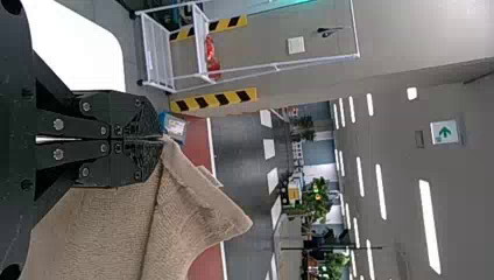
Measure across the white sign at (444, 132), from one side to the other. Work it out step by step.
True span ~ 21.4 cm
Opposite edges: (443, 122), (446, 143)
Span in pixels = sqrt((446 - 443)**2 + (143 - 122)**2) = 21 px
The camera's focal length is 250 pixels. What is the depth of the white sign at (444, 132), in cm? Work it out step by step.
Distance from the camera = focal length * true span / span in pixels = 250 * 21.4 / 21 = 254.8 cm
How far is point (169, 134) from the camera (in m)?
2.08
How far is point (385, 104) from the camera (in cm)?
485.6
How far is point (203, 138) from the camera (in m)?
2.93
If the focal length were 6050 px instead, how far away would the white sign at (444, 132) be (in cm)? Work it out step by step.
Distance from the camera = focal length * true span / span in pixels = 6050 * 21.4 / 21 = 6165.2 cm
